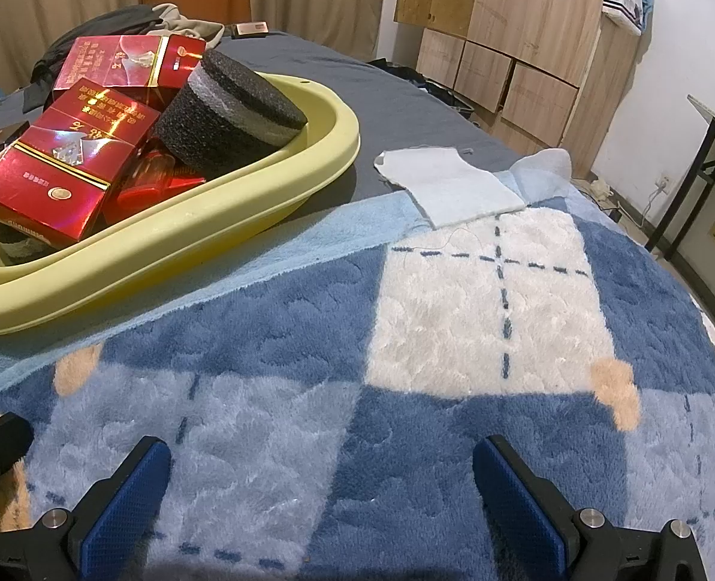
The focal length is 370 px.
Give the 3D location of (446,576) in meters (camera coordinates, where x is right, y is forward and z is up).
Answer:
(0.038, 0.111, -0.106)

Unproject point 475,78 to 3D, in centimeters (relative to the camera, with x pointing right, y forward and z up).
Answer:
(63.4, 168.2, 110.5)

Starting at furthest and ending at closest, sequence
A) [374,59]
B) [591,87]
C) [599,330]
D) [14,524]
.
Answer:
[374,59] > [591,87] > [599,330] > [14,524]

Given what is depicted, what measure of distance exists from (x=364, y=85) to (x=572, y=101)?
53.86 inches

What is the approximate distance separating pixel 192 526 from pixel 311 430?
0.211ft

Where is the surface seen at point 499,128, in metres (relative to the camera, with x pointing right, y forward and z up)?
(0.723, 1.685, 0.822)

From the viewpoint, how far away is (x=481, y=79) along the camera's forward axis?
1.65 meters

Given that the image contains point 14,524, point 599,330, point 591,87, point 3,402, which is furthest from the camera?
point 591,87

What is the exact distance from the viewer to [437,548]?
0.391 ft

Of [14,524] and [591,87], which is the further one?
[591,87]

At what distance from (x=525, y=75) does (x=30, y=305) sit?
191.4cm

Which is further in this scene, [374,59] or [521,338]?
[374,59]

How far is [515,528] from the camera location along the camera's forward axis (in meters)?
0.09

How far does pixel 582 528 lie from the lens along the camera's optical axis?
68 mm

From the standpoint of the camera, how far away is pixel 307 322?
188 mm

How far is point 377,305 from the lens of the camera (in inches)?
7.90

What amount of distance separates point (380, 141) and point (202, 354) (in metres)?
0.27

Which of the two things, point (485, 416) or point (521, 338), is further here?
point (521, 338)

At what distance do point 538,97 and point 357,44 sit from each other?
1.05m

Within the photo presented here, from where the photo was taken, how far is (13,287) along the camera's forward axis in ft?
0.37

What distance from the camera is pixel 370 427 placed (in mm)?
154

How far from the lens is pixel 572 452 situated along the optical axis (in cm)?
15.0

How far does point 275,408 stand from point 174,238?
0.291 feet
